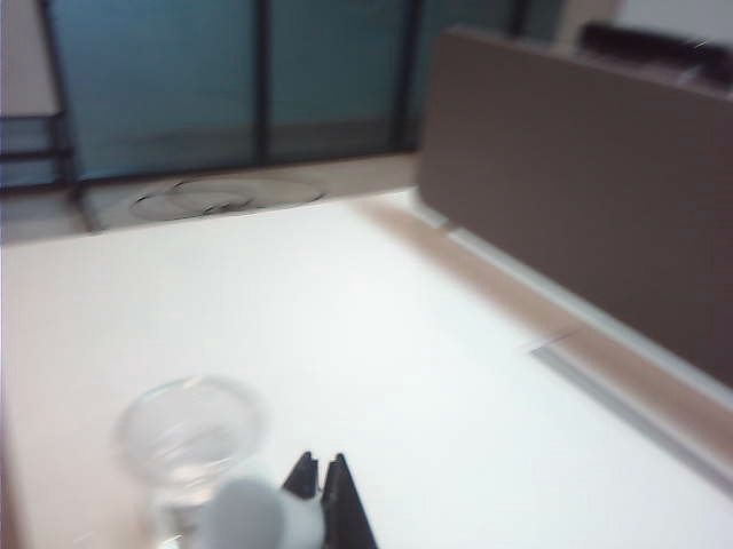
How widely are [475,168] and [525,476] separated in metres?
0.511

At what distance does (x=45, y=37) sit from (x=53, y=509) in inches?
79.09

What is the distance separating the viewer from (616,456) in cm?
54.0

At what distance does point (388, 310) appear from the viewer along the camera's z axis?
72.5 centimetres

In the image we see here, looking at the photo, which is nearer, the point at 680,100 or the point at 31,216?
the point at 680,100

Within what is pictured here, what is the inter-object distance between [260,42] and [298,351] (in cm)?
257.5

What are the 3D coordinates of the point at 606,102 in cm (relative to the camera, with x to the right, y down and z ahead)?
(29.3, -21.4, 65.6)

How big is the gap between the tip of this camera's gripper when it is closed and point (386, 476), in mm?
418

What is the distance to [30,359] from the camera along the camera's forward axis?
55.9 cm

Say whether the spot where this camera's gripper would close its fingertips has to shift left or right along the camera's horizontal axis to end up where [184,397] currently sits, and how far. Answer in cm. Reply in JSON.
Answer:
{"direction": "left", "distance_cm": 12.6}

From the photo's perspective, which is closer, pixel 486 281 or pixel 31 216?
pixel 486 281

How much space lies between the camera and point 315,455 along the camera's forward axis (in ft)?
1.628

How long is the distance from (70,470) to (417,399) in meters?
0.337

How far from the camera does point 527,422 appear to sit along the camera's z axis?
0.568 metres

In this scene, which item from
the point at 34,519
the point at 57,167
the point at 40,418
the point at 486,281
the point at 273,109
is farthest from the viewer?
the point at 273,109

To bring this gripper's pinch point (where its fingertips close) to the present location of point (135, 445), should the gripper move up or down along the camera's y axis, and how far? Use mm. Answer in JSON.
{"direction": "down", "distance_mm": 75}

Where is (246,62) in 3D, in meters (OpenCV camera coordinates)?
(-0.675, -1.128, 2.798)

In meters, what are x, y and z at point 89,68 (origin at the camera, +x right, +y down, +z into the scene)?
(-1.319, -0.956, 2.437)

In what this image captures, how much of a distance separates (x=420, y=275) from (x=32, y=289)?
0.534 m

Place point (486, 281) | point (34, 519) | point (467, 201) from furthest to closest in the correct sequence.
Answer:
point (467, 201)
point (486, 281)
point (34, 519)

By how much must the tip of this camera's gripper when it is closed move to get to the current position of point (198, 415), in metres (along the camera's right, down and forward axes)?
(-0.112, 0.062, 0.267)

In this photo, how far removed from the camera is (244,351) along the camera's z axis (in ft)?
2.012

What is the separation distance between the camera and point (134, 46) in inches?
98.04

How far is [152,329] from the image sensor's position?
628mm

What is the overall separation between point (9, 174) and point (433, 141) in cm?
248.8

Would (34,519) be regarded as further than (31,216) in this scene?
No

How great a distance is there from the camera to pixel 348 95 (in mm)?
3205
